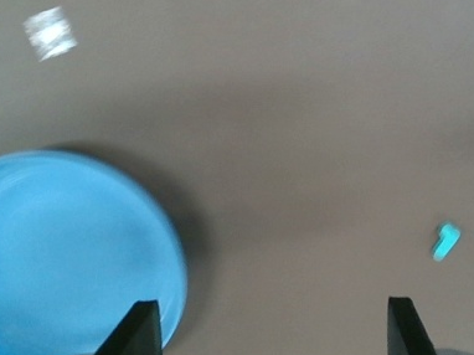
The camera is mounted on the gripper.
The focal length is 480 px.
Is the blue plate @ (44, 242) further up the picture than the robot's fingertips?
Yes.
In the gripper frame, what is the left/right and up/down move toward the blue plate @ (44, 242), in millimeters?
The gripper should go 195 mm left and 40 mm down.
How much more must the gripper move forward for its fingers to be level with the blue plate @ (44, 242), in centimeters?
20.8 cm ahead.
